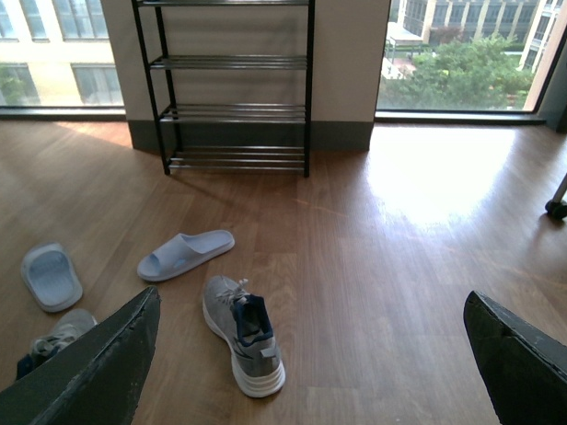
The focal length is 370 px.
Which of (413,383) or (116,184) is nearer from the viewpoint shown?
(413,383)

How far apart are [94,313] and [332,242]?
57.5 centimetres

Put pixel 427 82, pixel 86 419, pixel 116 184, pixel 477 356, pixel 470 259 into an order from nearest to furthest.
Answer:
1. pixel 86 419
2. pixel 477 356
3. pixel 470 259
4. pixel 116 184
5. pixel 427 82

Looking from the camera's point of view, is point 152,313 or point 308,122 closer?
point 152,313

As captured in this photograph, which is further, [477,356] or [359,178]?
[359,178]

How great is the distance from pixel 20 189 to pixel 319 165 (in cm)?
101.7

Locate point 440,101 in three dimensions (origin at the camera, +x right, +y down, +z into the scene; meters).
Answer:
(0.799, -0.565, 1.866)

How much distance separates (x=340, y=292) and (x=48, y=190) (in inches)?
39.46

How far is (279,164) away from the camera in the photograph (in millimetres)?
1337

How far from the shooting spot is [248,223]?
40.63 inches

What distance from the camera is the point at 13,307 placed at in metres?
0.765

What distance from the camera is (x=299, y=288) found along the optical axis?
81.7 cm

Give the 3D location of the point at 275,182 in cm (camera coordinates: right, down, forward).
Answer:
(-2.7, -10.1, 124.7)

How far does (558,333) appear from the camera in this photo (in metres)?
0.717

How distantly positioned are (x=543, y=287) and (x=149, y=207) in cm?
104.6

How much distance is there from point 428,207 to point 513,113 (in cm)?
109.6

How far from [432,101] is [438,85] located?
0.083 m

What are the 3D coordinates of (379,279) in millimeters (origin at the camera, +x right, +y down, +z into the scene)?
(222, 154, 843)

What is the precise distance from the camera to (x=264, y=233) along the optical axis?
993 mm

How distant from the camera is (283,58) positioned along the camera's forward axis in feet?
4.018

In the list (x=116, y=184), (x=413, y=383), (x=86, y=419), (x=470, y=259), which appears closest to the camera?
(x=86, y=419)

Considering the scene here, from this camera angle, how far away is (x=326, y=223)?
1037mm

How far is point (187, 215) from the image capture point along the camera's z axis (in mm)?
1065
